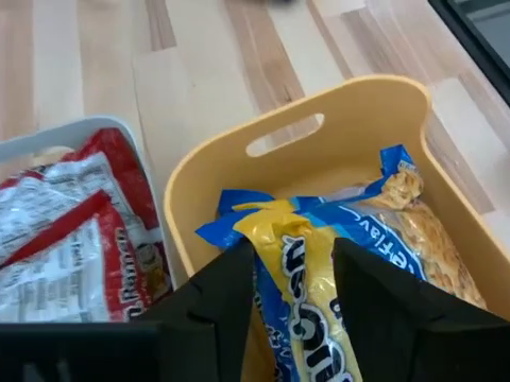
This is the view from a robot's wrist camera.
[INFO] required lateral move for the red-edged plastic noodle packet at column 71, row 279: left
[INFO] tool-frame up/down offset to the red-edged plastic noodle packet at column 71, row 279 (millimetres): down by 39
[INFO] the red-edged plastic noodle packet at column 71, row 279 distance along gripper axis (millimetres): 44
